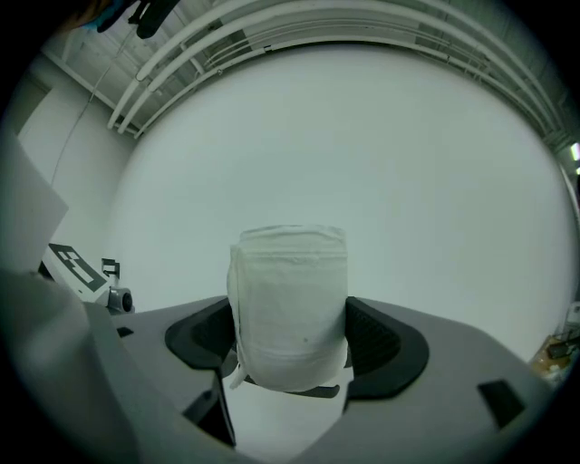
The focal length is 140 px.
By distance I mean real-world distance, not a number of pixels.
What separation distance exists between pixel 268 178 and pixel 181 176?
1.185 feet

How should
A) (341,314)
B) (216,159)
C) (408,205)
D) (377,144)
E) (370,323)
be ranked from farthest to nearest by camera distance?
1. (216,159)
2. (377,144)
3. (408,205)
4. (341,314)
5. (370,323)

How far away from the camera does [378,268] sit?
0.200 m

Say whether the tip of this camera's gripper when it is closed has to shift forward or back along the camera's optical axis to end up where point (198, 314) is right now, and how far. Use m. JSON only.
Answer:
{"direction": "back", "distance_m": 0.056}

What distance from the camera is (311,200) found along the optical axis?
25.4 centimetres

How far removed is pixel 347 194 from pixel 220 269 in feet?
0.982

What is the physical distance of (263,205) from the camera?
0.277 meters

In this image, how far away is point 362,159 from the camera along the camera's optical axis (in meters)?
0.247

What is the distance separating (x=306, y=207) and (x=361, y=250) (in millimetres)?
123

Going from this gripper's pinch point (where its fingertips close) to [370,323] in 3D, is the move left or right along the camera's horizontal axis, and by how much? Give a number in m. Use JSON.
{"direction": "right", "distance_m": 0.045}

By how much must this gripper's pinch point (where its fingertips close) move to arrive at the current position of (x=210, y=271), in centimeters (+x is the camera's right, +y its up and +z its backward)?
(-17.4, -3.9, -16.8)

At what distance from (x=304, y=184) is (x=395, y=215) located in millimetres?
180

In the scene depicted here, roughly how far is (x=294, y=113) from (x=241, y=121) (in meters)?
0.184

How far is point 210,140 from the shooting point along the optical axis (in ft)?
1.286

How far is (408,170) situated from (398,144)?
75mm

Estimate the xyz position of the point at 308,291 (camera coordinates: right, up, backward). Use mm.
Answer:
(9, -33, -70)

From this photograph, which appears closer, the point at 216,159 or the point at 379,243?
the point at 379,243

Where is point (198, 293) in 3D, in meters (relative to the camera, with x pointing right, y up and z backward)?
(-0.221, -0.149, -0.272)

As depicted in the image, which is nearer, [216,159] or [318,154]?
[318,154]

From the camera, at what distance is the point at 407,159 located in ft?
0.727

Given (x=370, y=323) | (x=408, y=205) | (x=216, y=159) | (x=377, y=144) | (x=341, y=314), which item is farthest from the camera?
(x=216, y=159)

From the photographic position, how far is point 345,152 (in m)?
0.259

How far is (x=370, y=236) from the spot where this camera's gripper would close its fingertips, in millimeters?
183

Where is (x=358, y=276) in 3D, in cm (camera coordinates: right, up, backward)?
(11.1, -7.6, -20.6)

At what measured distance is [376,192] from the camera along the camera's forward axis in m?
0.226

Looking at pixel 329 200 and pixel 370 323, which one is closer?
pixel 370 323

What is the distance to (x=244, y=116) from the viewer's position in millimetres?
379
